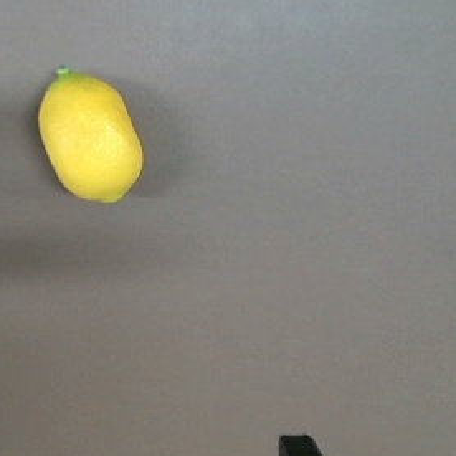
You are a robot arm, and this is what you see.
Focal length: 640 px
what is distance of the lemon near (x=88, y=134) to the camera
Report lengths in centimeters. 40.6cm
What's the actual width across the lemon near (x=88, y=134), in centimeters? 5.7cm
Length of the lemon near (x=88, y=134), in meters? 0.095m
